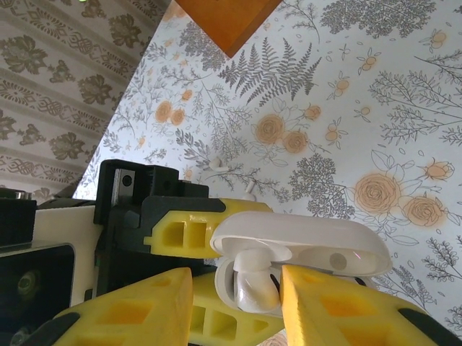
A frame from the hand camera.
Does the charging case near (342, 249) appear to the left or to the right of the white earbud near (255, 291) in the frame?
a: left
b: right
b
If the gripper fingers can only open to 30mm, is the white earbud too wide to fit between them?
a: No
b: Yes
a
